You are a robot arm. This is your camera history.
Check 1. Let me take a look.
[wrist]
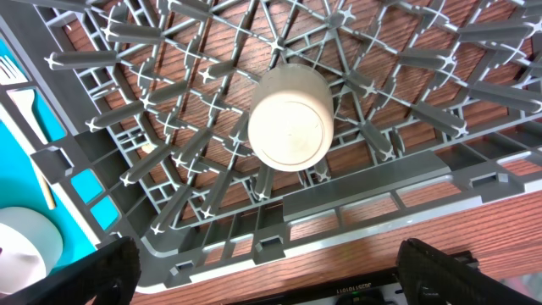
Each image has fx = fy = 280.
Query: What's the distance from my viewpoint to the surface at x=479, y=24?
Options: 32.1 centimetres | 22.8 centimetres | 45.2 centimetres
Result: 22.8 centimetres
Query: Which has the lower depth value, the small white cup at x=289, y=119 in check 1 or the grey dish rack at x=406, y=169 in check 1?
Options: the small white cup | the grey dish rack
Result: the small white cup
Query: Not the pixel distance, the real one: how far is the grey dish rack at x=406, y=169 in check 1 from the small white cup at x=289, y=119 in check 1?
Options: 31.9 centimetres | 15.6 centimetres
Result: 15.6 centimetres
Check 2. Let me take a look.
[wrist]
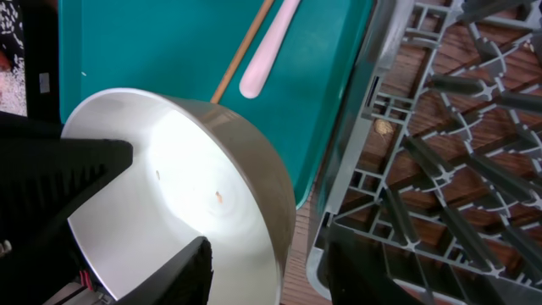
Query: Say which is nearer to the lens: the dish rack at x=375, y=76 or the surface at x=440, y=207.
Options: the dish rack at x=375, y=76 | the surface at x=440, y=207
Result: the dish rack at x=375, y=76
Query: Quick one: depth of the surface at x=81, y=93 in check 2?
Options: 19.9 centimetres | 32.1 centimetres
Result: 32.1 centimetres
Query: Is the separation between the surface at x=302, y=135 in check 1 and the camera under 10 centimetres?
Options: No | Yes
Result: No
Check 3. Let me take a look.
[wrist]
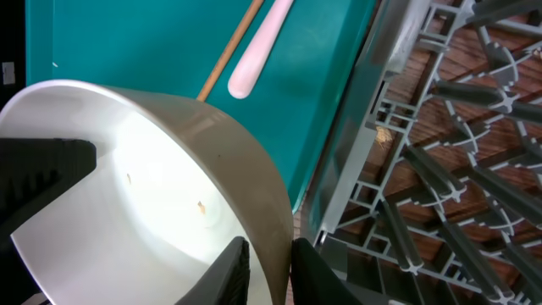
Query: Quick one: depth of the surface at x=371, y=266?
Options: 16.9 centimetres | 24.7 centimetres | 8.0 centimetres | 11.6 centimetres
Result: 24.7 centimetres
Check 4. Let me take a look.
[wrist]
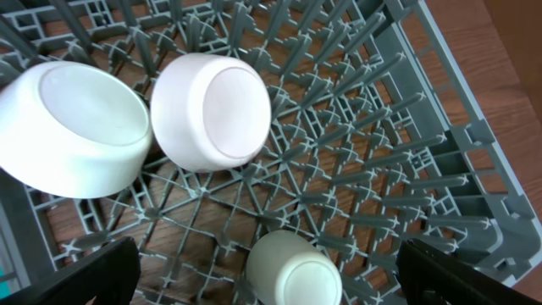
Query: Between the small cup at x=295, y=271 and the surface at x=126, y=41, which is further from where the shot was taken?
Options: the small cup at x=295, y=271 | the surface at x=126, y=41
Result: the surface at x=126, y=41
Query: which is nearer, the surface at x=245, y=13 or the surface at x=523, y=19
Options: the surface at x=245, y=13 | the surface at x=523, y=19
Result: the surface at x=245, y=13
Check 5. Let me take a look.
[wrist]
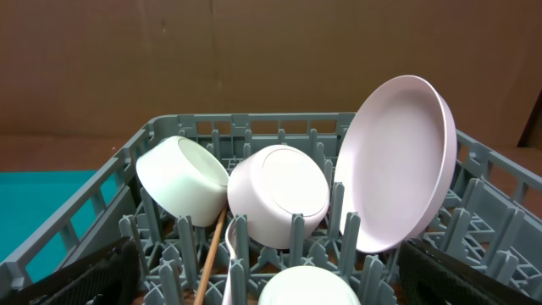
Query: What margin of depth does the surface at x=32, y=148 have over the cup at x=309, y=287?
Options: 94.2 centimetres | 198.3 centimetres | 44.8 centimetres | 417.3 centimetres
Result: 44.8 centimetres
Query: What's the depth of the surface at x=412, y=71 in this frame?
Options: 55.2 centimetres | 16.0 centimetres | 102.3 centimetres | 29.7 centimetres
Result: 55.2 centimetres
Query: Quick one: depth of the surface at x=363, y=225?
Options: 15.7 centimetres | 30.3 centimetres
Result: 30.3 centimetres
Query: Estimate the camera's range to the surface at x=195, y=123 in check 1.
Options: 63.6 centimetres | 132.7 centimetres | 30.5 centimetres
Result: 30.5 centimetres
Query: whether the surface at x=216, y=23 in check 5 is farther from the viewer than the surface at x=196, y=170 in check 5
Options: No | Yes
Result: Yes
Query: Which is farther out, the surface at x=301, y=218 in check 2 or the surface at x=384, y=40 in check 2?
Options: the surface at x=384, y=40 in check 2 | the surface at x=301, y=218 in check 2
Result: the surface at x=301, y=218 in check 2
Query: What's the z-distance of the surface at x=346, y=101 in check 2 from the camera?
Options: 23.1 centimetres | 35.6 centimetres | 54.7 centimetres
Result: 23.1 centimetres
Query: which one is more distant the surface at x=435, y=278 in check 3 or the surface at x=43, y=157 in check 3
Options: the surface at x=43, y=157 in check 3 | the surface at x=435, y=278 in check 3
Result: the surface at x=435, y=278 in check 3
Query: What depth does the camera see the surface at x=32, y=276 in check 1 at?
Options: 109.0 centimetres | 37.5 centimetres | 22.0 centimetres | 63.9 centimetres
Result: 37.5 centimetres
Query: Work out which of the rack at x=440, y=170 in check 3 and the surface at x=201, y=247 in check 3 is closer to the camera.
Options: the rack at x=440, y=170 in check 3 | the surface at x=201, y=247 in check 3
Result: the surface at x=201, y=247 in check 3
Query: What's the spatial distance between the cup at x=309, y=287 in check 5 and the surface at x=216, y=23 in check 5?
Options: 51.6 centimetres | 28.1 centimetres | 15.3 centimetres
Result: 51.6 centimetres
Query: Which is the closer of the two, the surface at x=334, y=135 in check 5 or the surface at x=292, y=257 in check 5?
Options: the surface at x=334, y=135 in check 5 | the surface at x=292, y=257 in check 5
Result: the surface at x=292, y=257 in check 5
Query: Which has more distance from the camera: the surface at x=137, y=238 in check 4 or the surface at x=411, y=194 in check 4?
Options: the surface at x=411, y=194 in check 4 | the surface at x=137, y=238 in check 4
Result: the surface at x=411, y=194 in check 4
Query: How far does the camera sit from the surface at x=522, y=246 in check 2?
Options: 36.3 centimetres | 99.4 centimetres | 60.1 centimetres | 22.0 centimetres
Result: 22.0 centimetres
